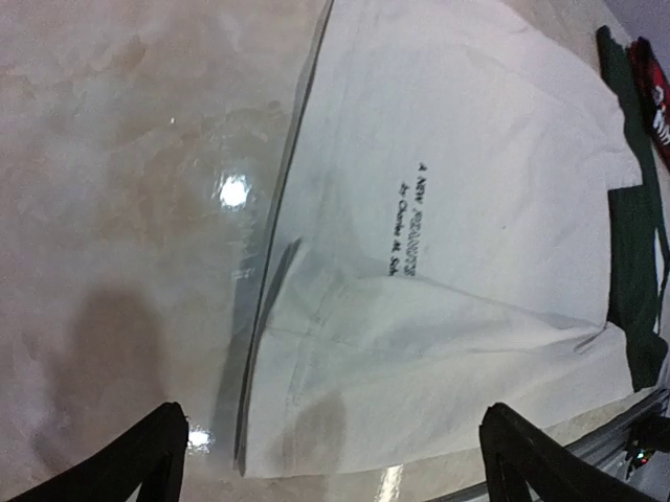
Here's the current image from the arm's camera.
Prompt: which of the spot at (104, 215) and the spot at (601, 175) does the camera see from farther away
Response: The spot at (601, 175).

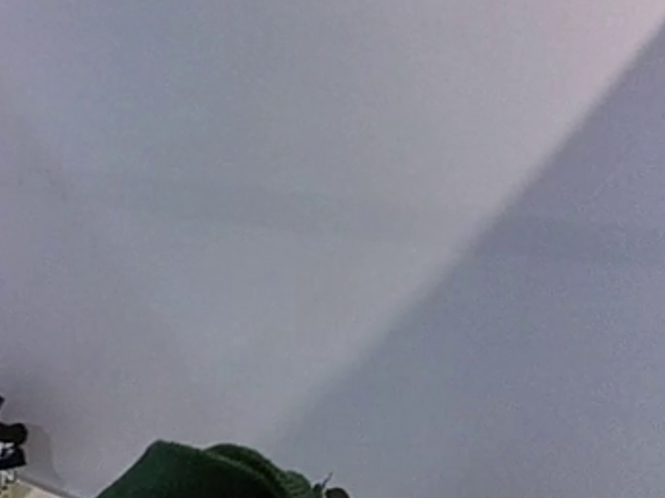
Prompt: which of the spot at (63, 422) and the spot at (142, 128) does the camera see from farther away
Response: The spot at (63, 422).

